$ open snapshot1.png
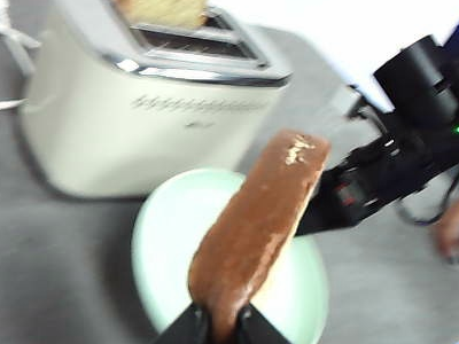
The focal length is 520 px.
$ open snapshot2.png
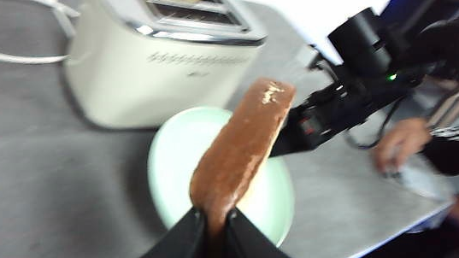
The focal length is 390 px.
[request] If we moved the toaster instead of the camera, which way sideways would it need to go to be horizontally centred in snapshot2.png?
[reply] Right
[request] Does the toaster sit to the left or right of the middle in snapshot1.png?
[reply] Left
